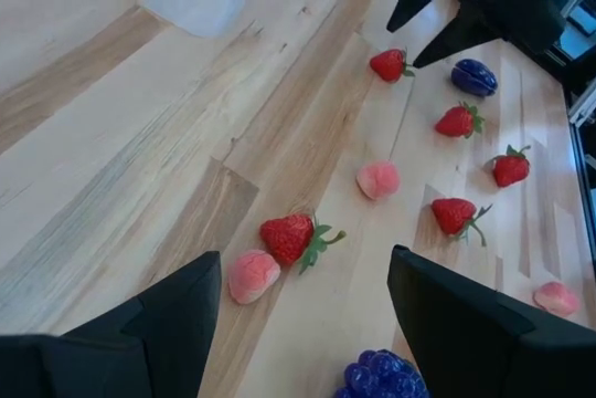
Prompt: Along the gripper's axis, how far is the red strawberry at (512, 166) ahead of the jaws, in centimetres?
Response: Approximately 26.9 cm.

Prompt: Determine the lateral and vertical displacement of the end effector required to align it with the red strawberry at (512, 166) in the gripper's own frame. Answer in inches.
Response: Shift 9.7 in right and 1.4 in down.

